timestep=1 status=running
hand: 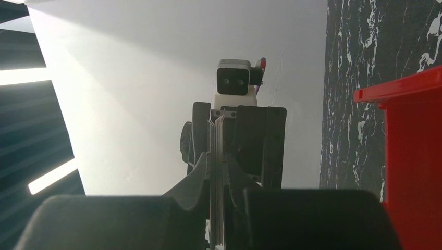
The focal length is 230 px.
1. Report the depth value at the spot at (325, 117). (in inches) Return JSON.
{"answer_in": 23.3}
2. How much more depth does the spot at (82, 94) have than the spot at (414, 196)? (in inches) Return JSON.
{"answer_in": 24.4}
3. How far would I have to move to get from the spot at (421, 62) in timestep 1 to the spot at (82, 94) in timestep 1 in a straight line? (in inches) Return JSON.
{"answer_in": 36.5}
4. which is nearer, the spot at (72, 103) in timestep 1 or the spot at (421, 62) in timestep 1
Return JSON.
{"answer": "spot at (421, 62) in timestep 1"}
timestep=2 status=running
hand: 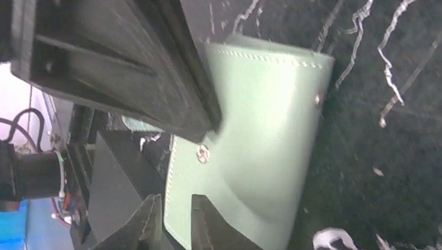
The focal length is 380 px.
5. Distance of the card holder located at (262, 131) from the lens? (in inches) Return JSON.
{"answer_in": 6.0}
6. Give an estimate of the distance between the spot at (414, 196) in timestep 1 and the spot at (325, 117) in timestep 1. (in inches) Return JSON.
{"answer_in": 16.3}
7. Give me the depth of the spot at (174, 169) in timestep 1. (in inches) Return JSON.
{"answer_in": 33.6}
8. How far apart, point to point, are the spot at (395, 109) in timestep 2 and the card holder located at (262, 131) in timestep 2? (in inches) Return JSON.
{"answer_in": 1.8}
